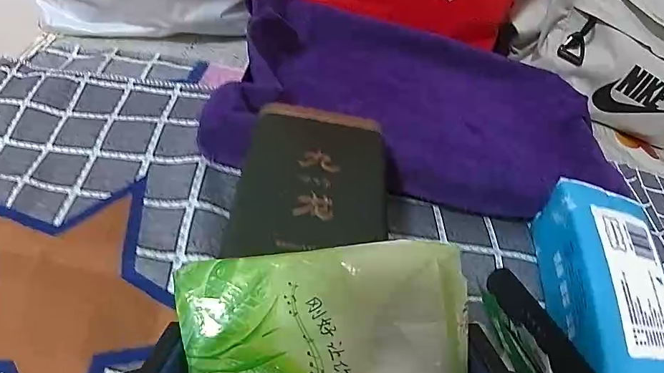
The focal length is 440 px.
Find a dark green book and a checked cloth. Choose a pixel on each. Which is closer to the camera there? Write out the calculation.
Dark green book: pixel (317, 178), depth: about 22.5 cm
Checked cloth: pixel (59, 121), depth: about 29.9 cm
Depths: 22.5 < 29.9
Closer to the camera: dark green book
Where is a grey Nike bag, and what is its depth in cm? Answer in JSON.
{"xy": [618, 56], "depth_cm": 40.1}
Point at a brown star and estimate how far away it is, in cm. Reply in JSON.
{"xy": [59, 293], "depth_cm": 21.6}
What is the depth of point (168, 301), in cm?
23.1
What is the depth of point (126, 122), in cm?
30.9
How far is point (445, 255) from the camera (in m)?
0.109
